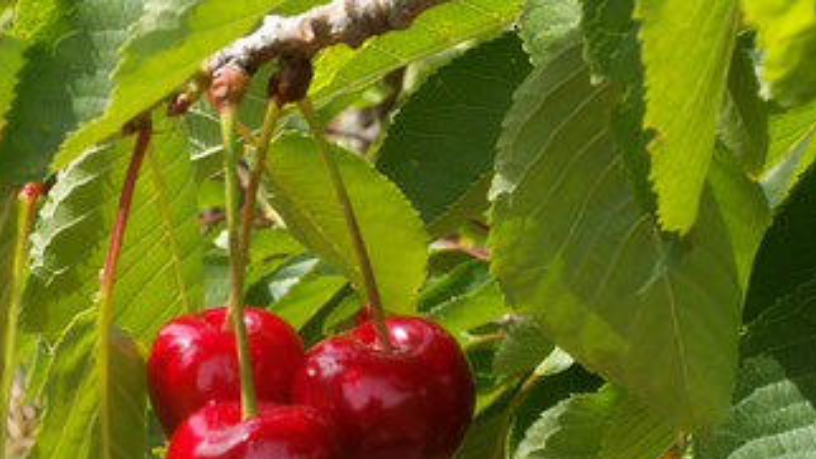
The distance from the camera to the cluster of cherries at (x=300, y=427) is twelve inches.
